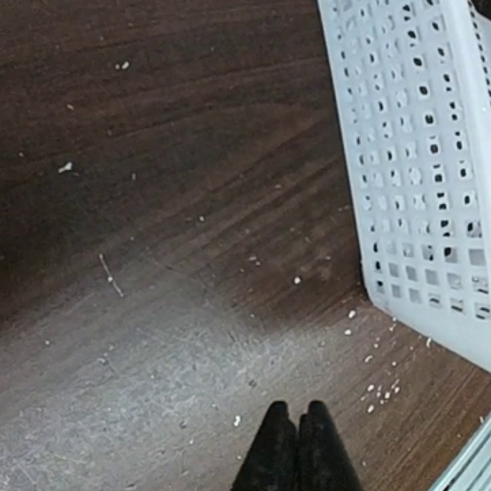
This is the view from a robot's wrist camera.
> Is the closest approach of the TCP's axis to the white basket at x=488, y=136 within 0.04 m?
No.
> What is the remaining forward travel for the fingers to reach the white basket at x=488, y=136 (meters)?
~0.074 m.
